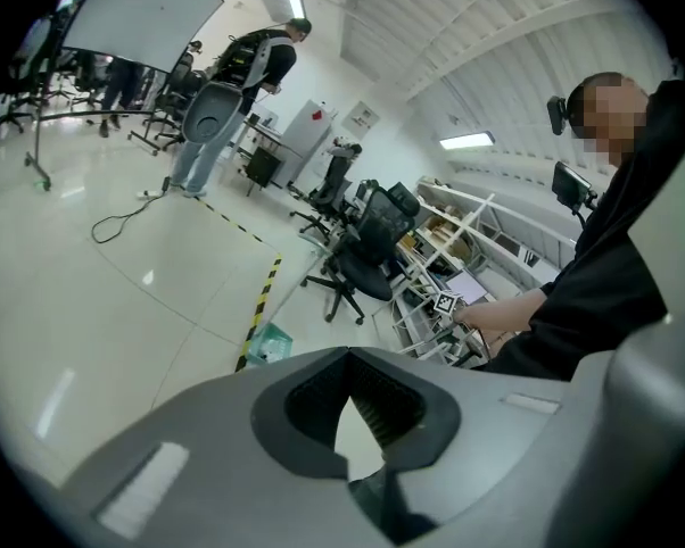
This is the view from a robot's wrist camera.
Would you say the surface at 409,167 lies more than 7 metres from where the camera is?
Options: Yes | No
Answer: No
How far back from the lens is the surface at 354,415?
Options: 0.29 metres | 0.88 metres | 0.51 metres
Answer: 0.88 metres
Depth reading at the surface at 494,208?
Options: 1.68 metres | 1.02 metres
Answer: 1.68 metres
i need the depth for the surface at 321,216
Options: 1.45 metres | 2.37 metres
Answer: 2.37 metres
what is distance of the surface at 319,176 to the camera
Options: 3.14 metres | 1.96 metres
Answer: 3.14 metres
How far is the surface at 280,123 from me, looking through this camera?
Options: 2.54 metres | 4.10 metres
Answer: 2.54 metres
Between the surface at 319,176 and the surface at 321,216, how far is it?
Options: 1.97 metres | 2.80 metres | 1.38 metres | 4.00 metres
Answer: 1.38 metres
